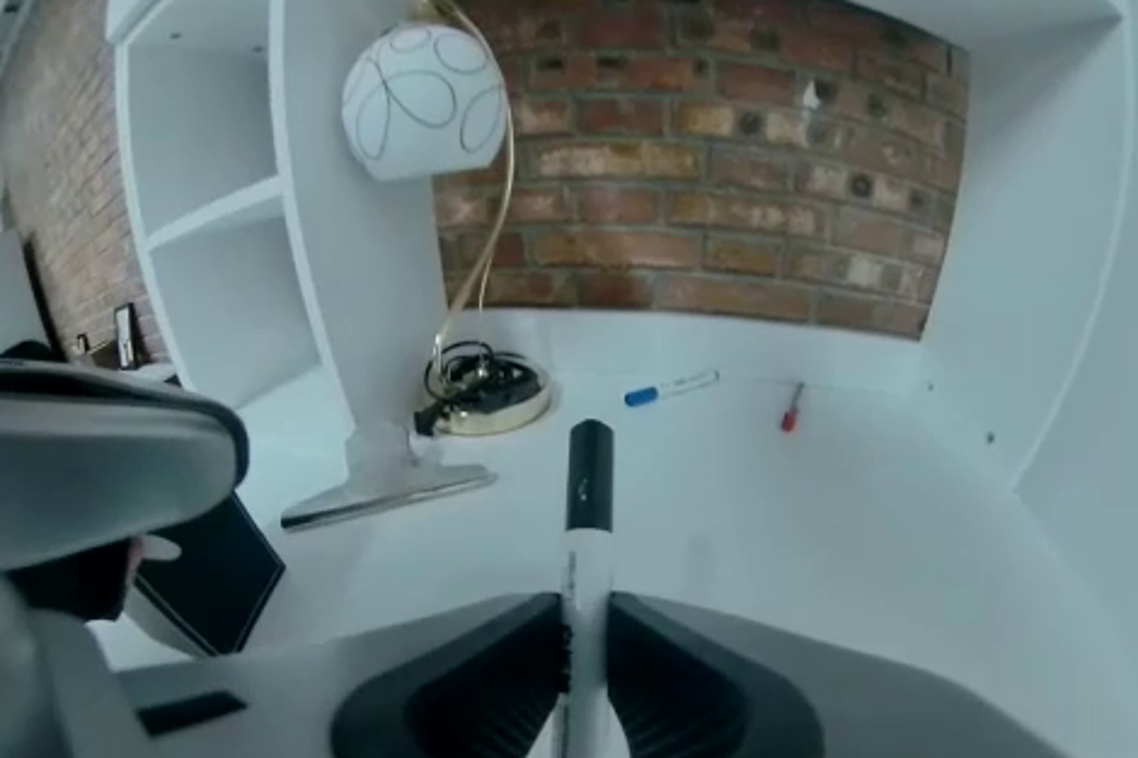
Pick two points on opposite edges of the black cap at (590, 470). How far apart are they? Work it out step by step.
Actual span ≈ 3.8 cm
Edges: (588, 526), (592, 419)
Span in the image = √((592 − 588)² + (526 − 419)²) = 107 px
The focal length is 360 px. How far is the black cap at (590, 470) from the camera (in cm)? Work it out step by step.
Depth = focal length × actual span ÷ span in the image = 360 × 3.8 ÷ 107 = 12.8 cm
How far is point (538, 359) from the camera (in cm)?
50.2
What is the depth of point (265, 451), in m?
0.320
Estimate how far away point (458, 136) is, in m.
0.214
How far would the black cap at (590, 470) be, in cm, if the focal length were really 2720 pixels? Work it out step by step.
Depth = focal length × actual span ÷ span in the image = 2720 × 3.8 ÷ 107 = 96.6 cm
